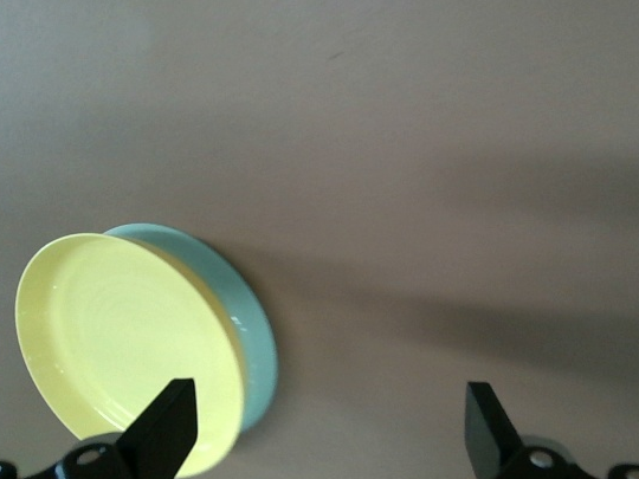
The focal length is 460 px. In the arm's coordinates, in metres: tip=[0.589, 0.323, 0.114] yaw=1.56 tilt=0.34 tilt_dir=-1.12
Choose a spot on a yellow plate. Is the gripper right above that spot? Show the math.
Yellow plate: at (117, 319)
Where the gripper would land: (404, 277)
Error right in the image ≈ -0.198 m
Error up in the image ≈ -0.043 m
Image right, in the arm's axes = (cos(yaw), sin(yaw)) = (cos(1.56), sin(1.56)) = (0.011, 1.000)
Image up, in the arm's axes = (-sin(yaw), cos(yaw)) = (-1.000, 0.011)
Move = error right × image right + error up × image up = -0.198 × (0.011, 1.000) + (-0.043) × (-1.000, 0.011) = (0.041, -0.198) m
Goal = tip + move = (0.589, 0.323) + (0.041, -0.198) = (0.630, 0.125) m
Distance to move = √(0.041² + (-0.198)²) = 0.202 m
Lined up (within 0.02 m)? 0.202 ≥ 0.02, so no
